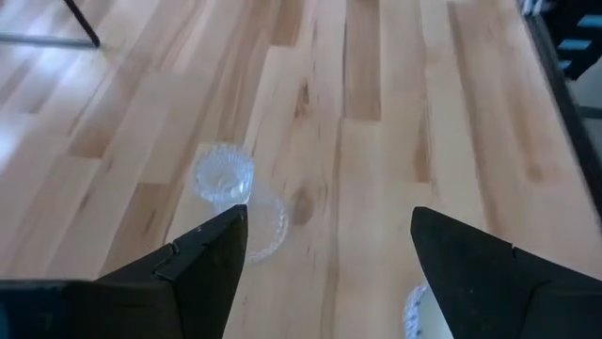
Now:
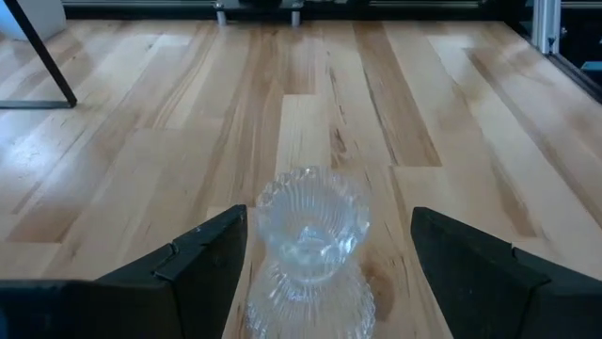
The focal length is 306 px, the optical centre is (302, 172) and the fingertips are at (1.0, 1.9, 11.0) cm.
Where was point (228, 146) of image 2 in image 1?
[217, 93]
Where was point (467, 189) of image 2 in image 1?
[392, 143]
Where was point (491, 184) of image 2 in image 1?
[413, 140]
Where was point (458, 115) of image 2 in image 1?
[412, 77]
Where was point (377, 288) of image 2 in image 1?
[304, 206]
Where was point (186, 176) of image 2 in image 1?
[184, 117]
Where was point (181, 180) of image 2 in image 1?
[180, 119]
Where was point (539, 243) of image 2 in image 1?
[428, 186]
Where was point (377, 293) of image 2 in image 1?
[303, 209]
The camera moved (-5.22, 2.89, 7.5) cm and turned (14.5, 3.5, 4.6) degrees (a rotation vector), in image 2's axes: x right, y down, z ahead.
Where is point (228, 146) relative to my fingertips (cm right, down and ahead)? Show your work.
Same point in image 1: (217, 93)
Lens distortion: small
Without the rotation = (217, 93) rotated by (-14.5, -3.5, -4.6) degrees = (196, 179)
Parallax in y = 179 − 146 = 33 px
Pixels from centre = 179 − 172 = 7 px
Depth = (focal length × move down − pixels from centre × move ahead) ÷ parallax = (306 × 2.89 − 7 × 7.5) ÷ 33 = (884.34 − 52.5) ÷ 33 = 831.84 ÷ 33 = 25.2 cm
Right of the camera = (x − centre x) × depth ÷ focal length = (228 − 302) × 25.2 ÷ 306 = -6.1 cm
Down from the camera = (y − centre y) × depth ÷ focal length = (146 − 172) × 25.2 ÷ 306 = -2.1 cm
From the fingertips = (right, down, depth) − fingertips = (-6.1, -2.1, 25.2) − (1.0, 1.9, 11.0) = (-7.1, -4.0, 14.2) cm
Would the fingertips close on that exact spot? no
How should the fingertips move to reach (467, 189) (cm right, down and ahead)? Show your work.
Same point in image 1: (392, 143)
Lens distortion: small
Without the rotation = (392, 143) rotated by (-14.5, -3.5, -4.6) degrees = (373, 214)
Parallax in x = 373 − 467 = -94 px
Pixels from centre = 373 − 302 = 71 px
Depth = (focal length × move right − pixels from centre × move ahead) ÷ parallax = (306 × (-5.22) − 71 × 7.5) ÷ (-94) = (-1597.32 − 532.5) ÷ (-94) = -2129.82 ÷ (-94) = 22.7 cm
Right of the camera = (x − centre x) × depth ÷ focal length = (467 − 302) × 22.7 ÷ 306 = 12.2 cm
Down from the camera = (y − centre y) × depth ÷ focal length = (189 − 172) × 22.7 ÷ 306 = 1.3 cm
From the fingertips = (right, down, depth) − fingertips = (12.2, 1.3, 22.7) − (1.0, 1.9, 11.0) = (11.2, -0.6, 11.7) cm
Would the fingertips close on that exact spot? no
